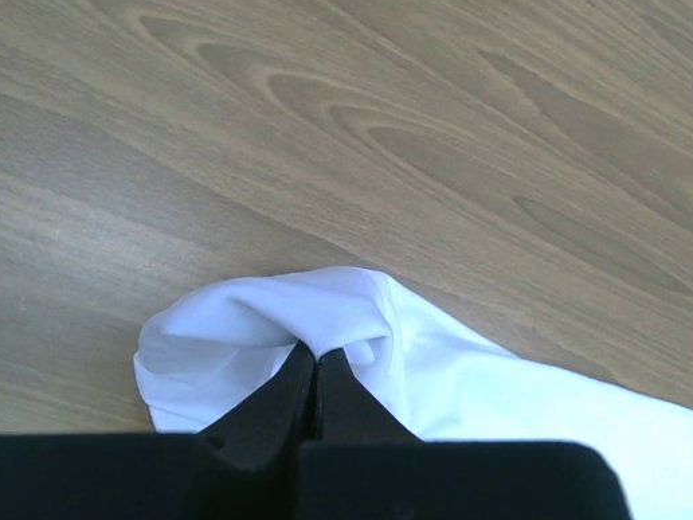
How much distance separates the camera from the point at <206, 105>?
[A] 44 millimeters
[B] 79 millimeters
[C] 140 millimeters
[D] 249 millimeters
[D]
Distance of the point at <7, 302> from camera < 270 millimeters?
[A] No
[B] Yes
[B]
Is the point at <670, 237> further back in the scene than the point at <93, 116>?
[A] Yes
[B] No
[A]
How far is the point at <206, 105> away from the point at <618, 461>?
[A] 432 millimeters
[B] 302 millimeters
[B]
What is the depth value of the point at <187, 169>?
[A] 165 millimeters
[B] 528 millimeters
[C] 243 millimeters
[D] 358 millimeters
[C]
